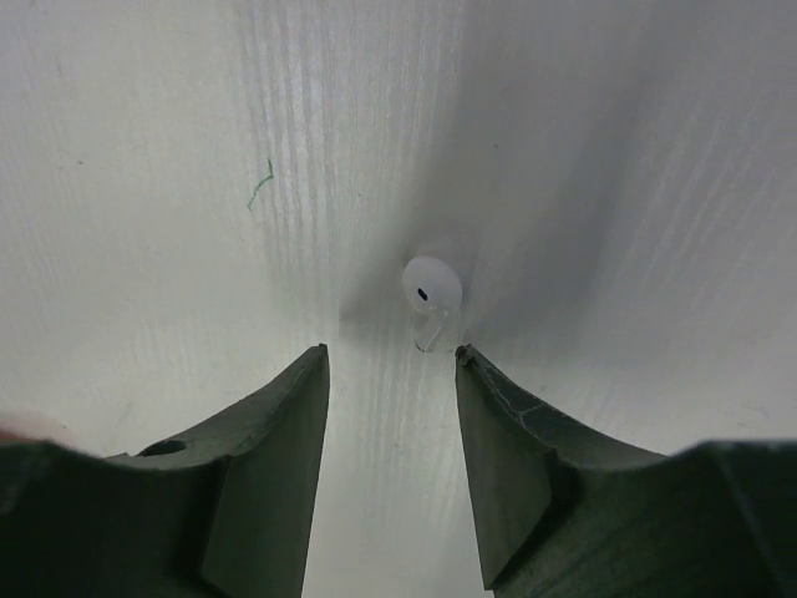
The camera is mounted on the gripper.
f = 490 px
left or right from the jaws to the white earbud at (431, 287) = Right.
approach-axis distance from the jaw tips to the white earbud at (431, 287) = 1.1 cm.
